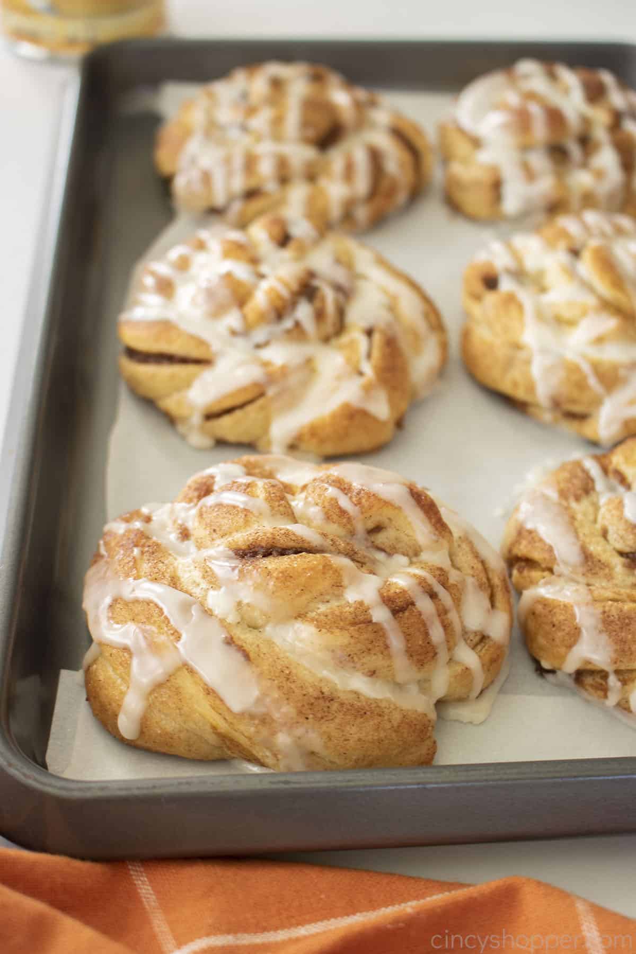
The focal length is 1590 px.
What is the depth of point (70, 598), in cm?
45.7
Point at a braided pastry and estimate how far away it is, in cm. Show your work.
Pixel: (293, 618)
Edges: (90, 627), (510, 604)
Apparent span = sqrt((510 - 90)**2 + (627 - 604)**2) = 421 px
True span ~ 11.0 cm
Distance = focal length * true span / apparent span = 1590 * 11.0 / 421 = 41.5 cm
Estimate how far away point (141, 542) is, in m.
0.436
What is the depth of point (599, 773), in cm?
39.0
